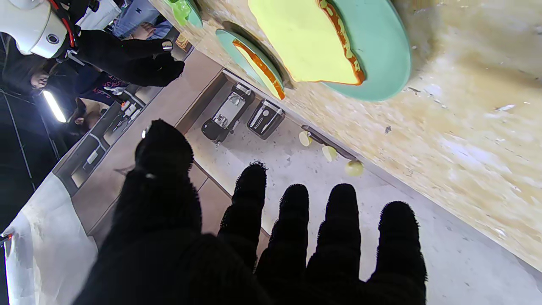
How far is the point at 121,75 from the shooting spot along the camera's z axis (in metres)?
0.381

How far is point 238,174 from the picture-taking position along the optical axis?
72.2 centimetres

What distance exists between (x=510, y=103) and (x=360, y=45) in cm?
11.7

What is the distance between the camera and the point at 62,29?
302mm

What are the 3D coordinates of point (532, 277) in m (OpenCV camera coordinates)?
(0.479, 0.220, 0.407)

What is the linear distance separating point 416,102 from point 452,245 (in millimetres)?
408

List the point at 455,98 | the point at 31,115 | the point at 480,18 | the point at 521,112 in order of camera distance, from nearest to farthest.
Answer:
the point at 480,18 < the point at 521,112 < the point at 455,98 < the point at 31,115

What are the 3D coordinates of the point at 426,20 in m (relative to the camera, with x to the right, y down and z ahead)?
(0.105, -0.090, 0.152)

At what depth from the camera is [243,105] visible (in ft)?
2.556

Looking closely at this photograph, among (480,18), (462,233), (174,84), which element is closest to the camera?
(480,18)

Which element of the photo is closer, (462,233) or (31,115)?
(462,233)

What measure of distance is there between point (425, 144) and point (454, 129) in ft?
0.221

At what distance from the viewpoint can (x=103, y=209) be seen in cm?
80.0

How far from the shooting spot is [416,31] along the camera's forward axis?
0.164 meters

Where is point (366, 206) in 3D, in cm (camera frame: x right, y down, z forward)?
(24.1, 12.5, 56.9)

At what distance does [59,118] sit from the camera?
10.203 feet

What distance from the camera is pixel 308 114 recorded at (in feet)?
1.842

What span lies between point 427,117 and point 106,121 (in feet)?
3.537

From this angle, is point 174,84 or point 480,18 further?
point 174,84

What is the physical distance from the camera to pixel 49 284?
751mm

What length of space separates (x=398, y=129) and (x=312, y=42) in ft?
0.553

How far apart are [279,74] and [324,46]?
219 millimetres
